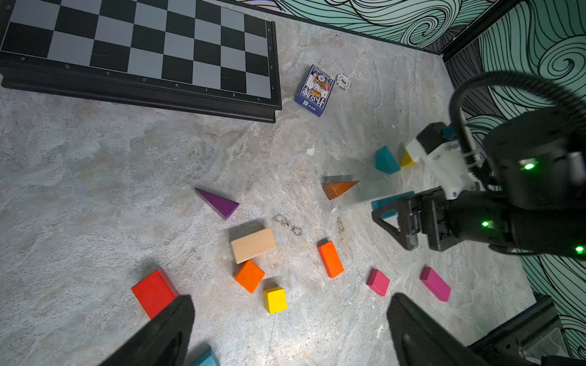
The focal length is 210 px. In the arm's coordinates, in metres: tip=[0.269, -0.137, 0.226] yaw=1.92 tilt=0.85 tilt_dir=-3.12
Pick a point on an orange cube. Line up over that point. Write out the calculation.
Orange cube: at (249, 276)
Going straight down, the gripper lands at: (239, 275)
Offset right in the image ≈ 0.013 m
Offset up in the image ≈ -0.002 m
Image right, in the arm's axes = (cos(yaw), sin(yaw)) = (cos(1.92), sin(1.92)) = (-0.342, 0.940)
Image up, in the arm's axes = (-sin(yaw), cos(yaw)) = (-0.940, -0.342)
Move = offset right × image right + offset up × image up = 0.013 × (-0.342, 0.940) + (-0.002) × (-0.940, -0.342) = (-0.003, 0.013) m
Goal = tip + move = (0.269, -0.137) + (-0.003, 0.013) = (0.266, -0.124) m
Length of the move = √((-0.003)² + 0.013²) = 0.013 m
Lined up to begin with (within 0.02 m)? 0.013 < 0.02, so yes
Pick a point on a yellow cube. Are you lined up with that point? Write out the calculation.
Yellow cube: at (275, 299)
Going straight down, the gripper lands at: (239, 275)
Offset right in the image ≈ 0.050 m
Offset up in the image ≈ -0.030 m
Image right, in the arm's axes = (cos(yaw), sin(yaw)) = (cos(1.92), sin(1.92)) = (-0.342, 0.940)
Image up, in the arm's axes = (-sin(yaw), cos(yaw)) = (-0.940, -0.342)
Move = offset right × image right + offset up × image up = 0.050 × (-0.342, 0.940) + (-0.030) × (-0.940, -0.342) = (0.011, 0.057) m
Goal = tip + move = (0.269, -0.137) + (0.011, 0.057) = (0.280, -0.080) m
Length of the move = √(0.011² + 0.057²) = 0.058 m
Lined up (within 0.02 m)? 0.058 ≥ 0.02, so no
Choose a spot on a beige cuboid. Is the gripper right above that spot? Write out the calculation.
Beige cuboid: at (253, 244)
Going straight down, the gripper lands at: (239, 275)
Offset right in the image ≈ 0.016 m
Offset up in the image ≈ 0.035 m
Image right, in the arm's axes = (cos(yaw), sin(yaw)) = (cos(1.92), sin(1.92)) = (-0.342, 0.940)
Image up, in the arm's axes = (-sin(yaw), cos(yaw)) = (-0.940, -0.342)
Move = offset right × image right + offset up × image up = 0.016 × (-0.342, 0.940) + 0.035 × (-0.940, -0.342) = (-0.038, 0.003) m
Goal = tip + move = (0.269, -0.137) + (-0.038, 0.003) = (0.231, -0.134) m
Length of the move = √((-0.038)² + 0.003²) = 0.038 m
Lined up (within 0.02 m)? 0.038 ≥ 0.02, so no
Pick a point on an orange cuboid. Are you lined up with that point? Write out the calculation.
Orange cuboid: at (330, 259)
Going straight down, the gripper lands at: (239, 275)
Offset right in the image ≈ 0.144 m
Offset up in the image ≈ 0.017 m
Image right, in the arm's axes = (cos(yaw), sin(yaw)) = (cos(1.92), sin(1.92)) = (-0.342, 0.940)
Image up, in the arm's axes = (-sin(yaw), cos(yaw)) = (-0.940, -0.342)
Move = offset right × image right + offset up × image up = 0.144 × (-0.342, 0.940) + 0.017 × (-0.940, -0.342) = (-0.065, 0.130) m
Goal = tip + move = (0.269, -0.137) + (-0.065, 0.130) = (0.204, -0.007) m
Length of the move = √((-0.065)² + 0.130²) = 0.145 m
Lined up (within 0.02 m)? 0.145 ≥ 0.02, so no
